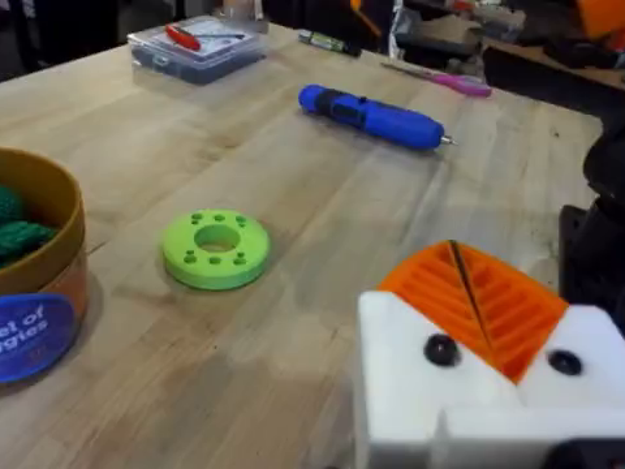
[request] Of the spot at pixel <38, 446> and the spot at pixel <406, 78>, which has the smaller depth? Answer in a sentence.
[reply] Between the spot at pixel <38, 446> and the spot at pixel <406, 78>, the one closer to the camera is the spot at pixel <38, 446>.
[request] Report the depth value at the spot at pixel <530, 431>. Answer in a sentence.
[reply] The spot at pixel <530, 431> sits 0.084 metres from the camera.
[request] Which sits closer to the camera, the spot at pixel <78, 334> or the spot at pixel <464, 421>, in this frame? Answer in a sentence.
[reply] Looking at the spot at pixel <78, 334> and the spot at pixel <464, 421>, what sits nearer the lens is the spot at pixel <464, 421>.
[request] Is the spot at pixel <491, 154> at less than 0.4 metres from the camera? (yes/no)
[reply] no
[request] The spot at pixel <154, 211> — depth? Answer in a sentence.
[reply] The camera's distance to the spot at pixel <154, 211> comes out to 0.455 metres.
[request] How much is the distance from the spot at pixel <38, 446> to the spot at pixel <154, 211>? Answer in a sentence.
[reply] The spot at pixel <154, 211> lies at a distance from the spot at pixel <38, 446> of about 0.230 metres.
